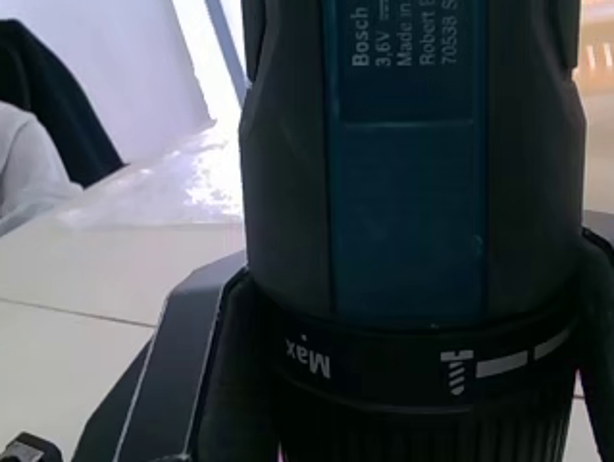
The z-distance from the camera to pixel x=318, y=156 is 7.1 centimetres.
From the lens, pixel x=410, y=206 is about 7.0 centimetres away.
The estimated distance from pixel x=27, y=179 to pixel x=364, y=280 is 87.1 centimetres.
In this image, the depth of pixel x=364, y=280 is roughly 7.4 centimetres.
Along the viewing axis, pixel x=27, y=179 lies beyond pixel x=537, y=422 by 79.7 centimetres.
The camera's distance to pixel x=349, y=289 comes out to 7.4 centimetres.
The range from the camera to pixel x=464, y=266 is 7.2 centimetres.
